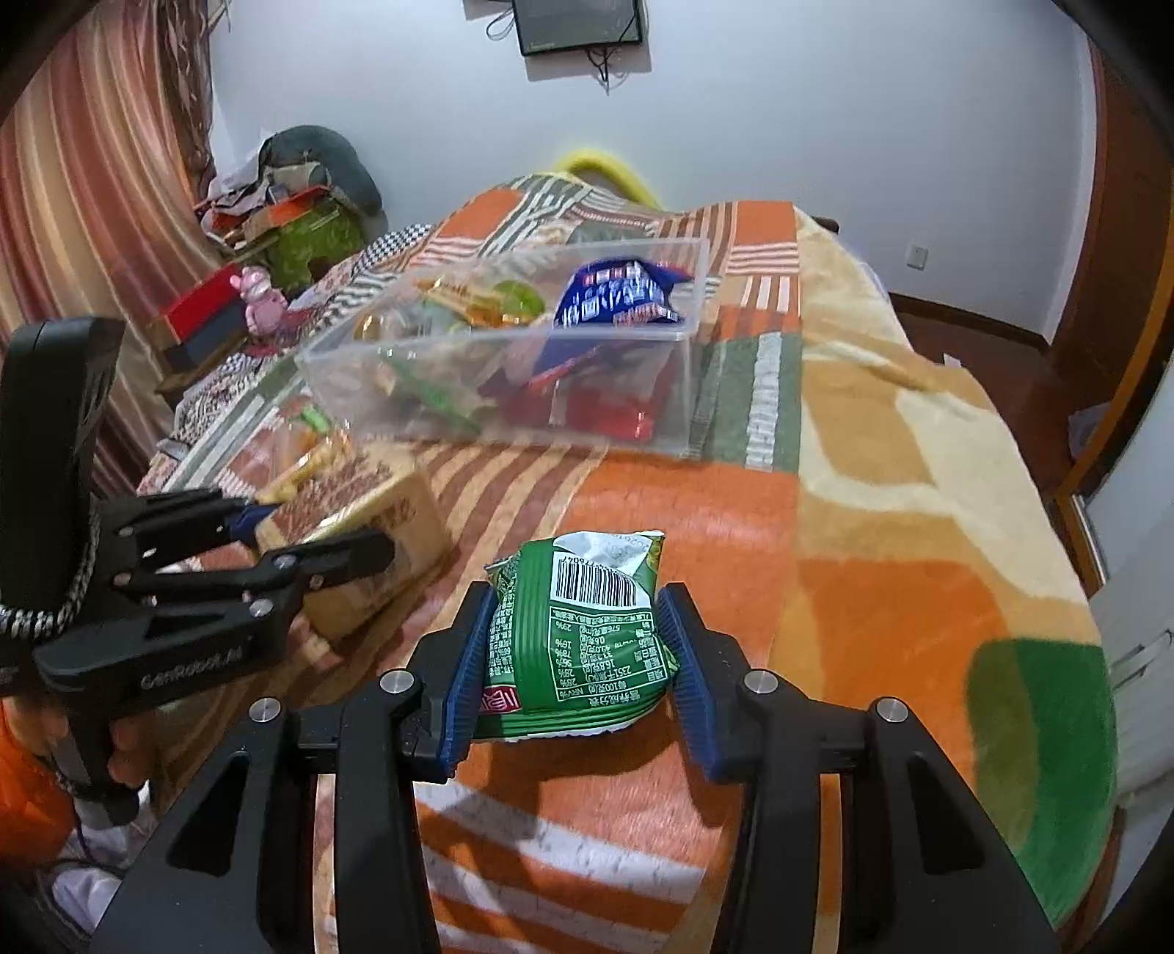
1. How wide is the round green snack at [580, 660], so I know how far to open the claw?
1.5 inches
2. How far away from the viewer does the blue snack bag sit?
8.7 inches
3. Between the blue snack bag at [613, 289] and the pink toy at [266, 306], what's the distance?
44.3 inches
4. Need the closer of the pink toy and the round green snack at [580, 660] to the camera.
the round green snack
